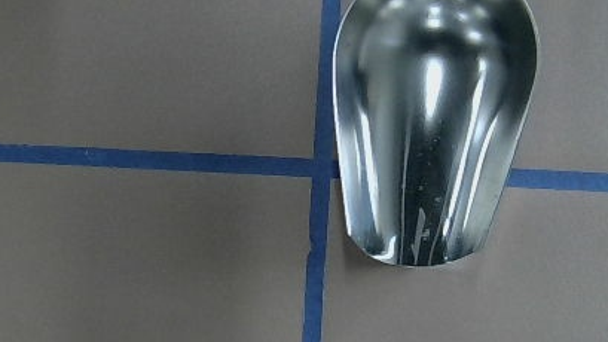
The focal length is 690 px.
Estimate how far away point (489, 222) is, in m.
0.341
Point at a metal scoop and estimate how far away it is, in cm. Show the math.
Position in the image: (436, 43)
Endpoints: (335, 84), (531, 84)
Apparent size = 531 - 335 = 196 px
Real size ~ 9.3 cm
Distance = focal length * real size / apparent size = 690 * 9.3 / 196 = 32.7 cm
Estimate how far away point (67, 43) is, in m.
0.371
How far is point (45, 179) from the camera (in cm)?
36.9
